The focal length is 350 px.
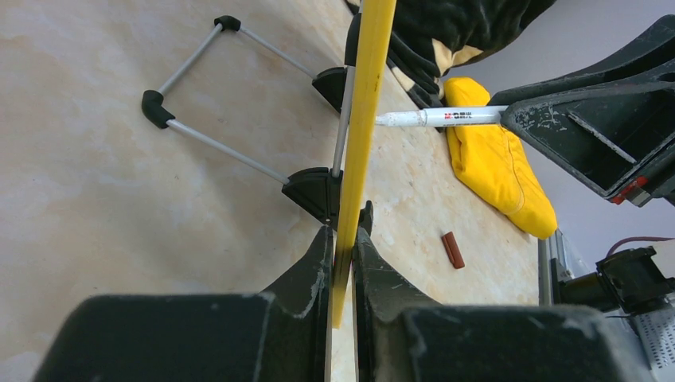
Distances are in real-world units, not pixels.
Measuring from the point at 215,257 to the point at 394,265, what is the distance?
164 mm

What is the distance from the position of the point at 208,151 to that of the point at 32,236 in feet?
0.34

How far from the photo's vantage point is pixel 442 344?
0.120 ft

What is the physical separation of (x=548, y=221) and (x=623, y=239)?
34.9 centimetres

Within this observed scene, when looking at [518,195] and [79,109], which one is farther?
[518,195]

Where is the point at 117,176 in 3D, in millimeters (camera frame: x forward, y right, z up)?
(176, -117, 8)

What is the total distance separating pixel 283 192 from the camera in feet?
0.77

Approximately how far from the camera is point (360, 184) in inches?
3.89

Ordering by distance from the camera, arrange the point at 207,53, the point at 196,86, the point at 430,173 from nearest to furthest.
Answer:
the point at 196,86 → the point at 207,53 → the point at 430,173

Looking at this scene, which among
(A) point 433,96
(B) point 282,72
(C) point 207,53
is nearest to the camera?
(C) point 207,53

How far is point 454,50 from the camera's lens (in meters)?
0.60

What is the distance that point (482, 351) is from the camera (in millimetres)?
36

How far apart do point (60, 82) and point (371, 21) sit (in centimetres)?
19.1

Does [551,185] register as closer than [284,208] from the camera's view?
No

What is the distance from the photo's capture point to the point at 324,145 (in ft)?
1.05

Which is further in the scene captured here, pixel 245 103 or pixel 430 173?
pixel 430 173

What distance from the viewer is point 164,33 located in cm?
25.1

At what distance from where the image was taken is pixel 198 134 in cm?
22.2

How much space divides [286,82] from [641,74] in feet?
0.86

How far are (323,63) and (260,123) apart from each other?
171 mm

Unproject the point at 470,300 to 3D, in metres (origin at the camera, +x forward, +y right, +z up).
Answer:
(0.367, 0.136, -0.117)

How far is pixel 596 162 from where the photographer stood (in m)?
0.19

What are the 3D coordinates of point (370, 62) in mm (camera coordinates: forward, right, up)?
(75, 6, 28)
